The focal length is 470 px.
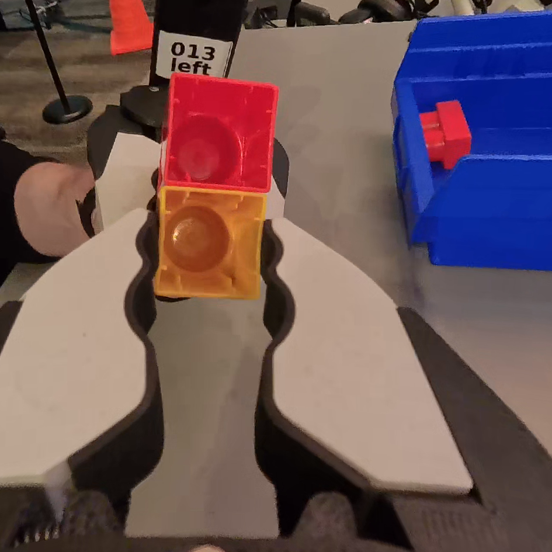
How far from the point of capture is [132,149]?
206mm

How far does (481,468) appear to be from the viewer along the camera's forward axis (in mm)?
72

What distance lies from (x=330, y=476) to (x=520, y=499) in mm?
24

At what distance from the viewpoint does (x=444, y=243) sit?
34.2 cm

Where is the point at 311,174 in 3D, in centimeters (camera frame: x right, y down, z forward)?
(2.9, -9.5, 44.3)

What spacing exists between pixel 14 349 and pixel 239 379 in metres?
0.228

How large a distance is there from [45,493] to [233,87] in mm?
106

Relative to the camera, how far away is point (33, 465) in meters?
0.062

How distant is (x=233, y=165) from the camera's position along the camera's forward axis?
0.132m

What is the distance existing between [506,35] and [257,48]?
34.0 cm

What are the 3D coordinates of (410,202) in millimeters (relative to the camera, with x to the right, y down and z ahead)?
(92, -54, 351)

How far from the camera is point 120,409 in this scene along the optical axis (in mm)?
71

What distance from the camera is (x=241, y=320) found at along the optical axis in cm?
33.1

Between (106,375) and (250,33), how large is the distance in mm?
719

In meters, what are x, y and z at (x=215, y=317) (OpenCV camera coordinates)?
(-0.045, 0.029, 0.333)

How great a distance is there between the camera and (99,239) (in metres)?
0.108

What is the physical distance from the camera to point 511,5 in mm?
849
